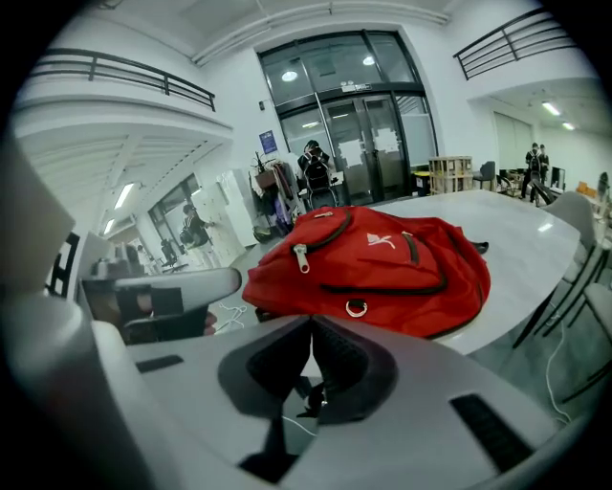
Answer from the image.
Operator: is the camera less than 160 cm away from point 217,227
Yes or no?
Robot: No
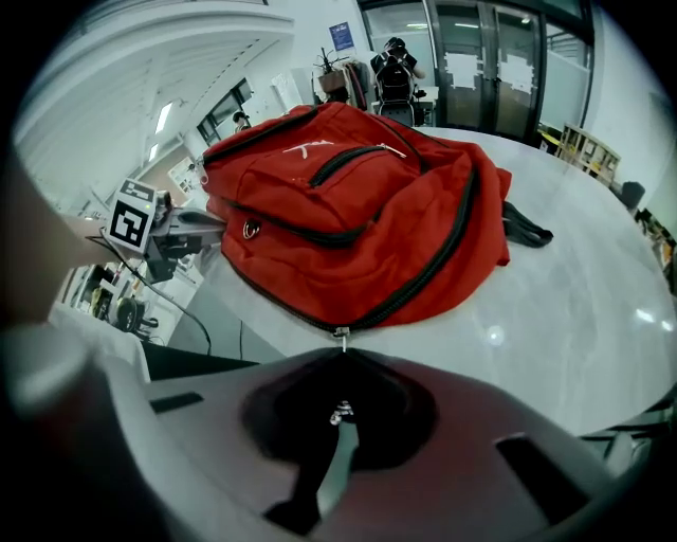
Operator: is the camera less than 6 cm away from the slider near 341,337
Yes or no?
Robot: No
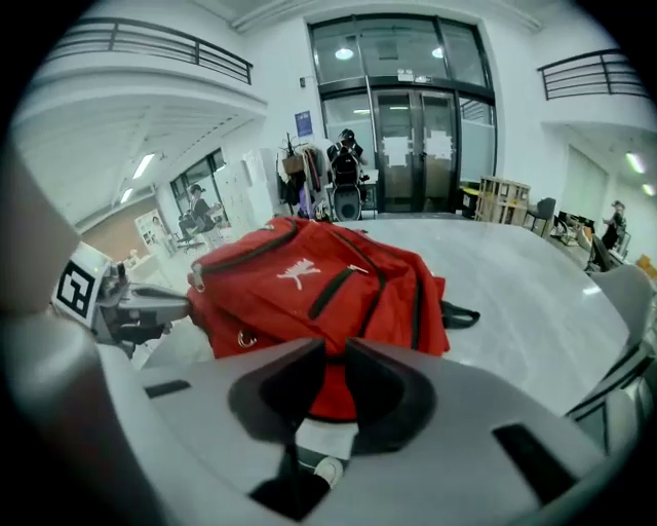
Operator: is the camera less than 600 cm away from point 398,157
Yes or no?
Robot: Yes
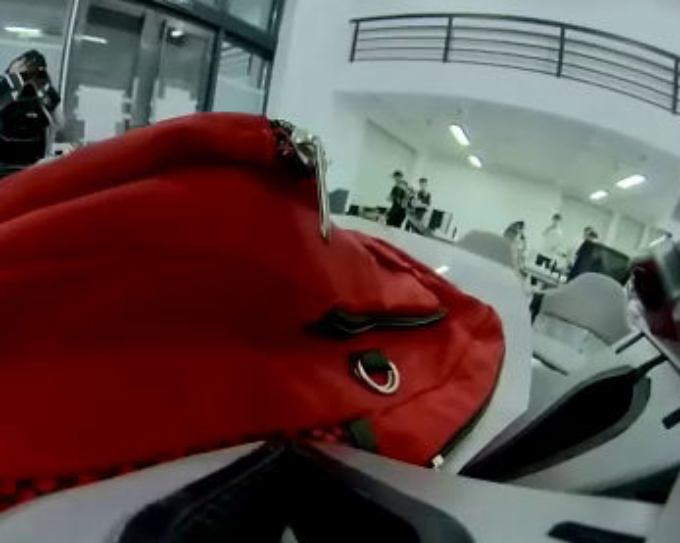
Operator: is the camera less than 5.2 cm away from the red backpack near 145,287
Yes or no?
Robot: No
